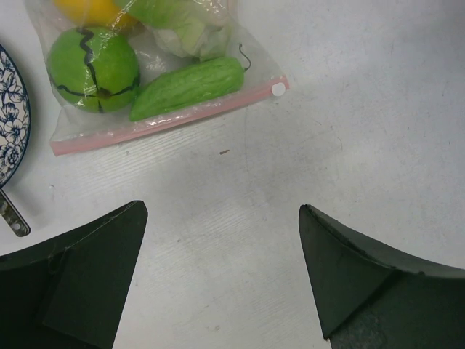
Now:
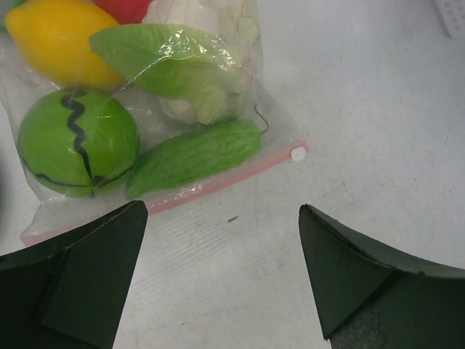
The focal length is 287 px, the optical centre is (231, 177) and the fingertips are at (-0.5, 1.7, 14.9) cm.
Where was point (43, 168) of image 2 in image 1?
[63, 79]
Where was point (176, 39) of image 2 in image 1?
out of view
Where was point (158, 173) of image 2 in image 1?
[154, 97]
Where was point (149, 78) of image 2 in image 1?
[139, 8]
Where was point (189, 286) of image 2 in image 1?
[185, 207]
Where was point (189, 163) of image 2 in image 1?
[179, 89]
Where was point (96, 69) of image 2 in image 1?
[100, 1]
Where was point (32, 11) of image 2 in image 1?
out of view
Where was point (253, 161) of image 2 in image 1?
[236, 93]
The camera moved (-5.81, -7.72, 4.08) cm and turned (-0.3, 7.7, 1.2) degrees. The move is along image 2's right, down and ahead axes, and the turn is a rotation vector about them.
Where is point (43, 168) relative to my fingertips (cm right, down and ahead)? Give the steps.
Same point in image 1: (63, 79)
Lens distortion: small
Corrected for the turn = (63, 79) rotated by (0.3, -7.7, -1.2) degrees = (4, 72)
Parallax in y = 72 - 168 = -96 px
Pixels from centre = 72 - 177 = -105 px
Depth = (focal length * move down - pixels from centre * move ahead) / parallax = (287 * (-7.72) - (-105) * 4.08) / (-96) = (-2215.64 - (-428.4)) / (-96) = -1787.24 / (-96) = 18.6 cm
Right of the camera = (x - centre x) * depth / focal length = (43 - 231) * 18.6 / 287 = -12.2 cm
Down from the camera = (y - centre y) * depth / focal length = (168 - 177) * 18.6 / 287 = -0.6 cm
From the fingertips = (right, down, depth) - fingertips = (-12.2, -0.6, 18.6) - (-0.5, 1.7, 14.9) = (-11.7, -2.3, 3.7) cm
Would closing now pinch that exact spot? no
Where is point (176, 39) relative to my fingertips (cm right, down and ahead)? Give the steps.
Same point in image 1: out of view, so can't triangulate
Depth ~ 17.0 cm
Right of the camera = (x - centre x) * depth / focal length = (176 - 231) * 17.0 / 287 = -3.3 cm
Down from the camera = (y - centre y) * depth / focal length = (39 - 177) * 17.0 / 287 = -8.2 cm
From the fingertips = (right, down, depth) - fingertips = (-3.3, -8.2, 17.0) - (-0.5, 1.7, 14.9) = (-2.8, -9.9, 2.1) cm
Would closing now pinch that exact spot? no
